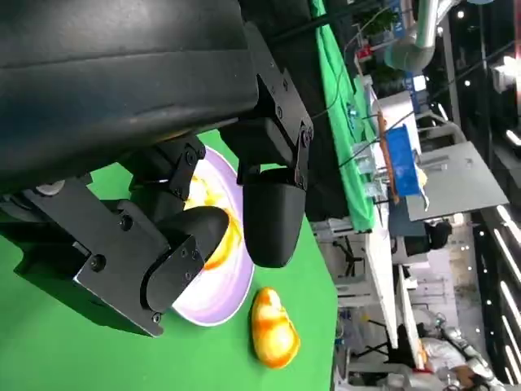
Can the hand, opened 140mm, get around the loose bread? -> yep
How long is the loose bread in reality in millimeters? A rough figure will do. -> 95mm
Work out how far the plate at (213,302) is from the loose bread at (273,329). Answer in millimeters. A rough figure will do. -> 99mm
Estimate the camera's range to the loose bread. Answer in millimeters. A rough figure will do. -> 411mm
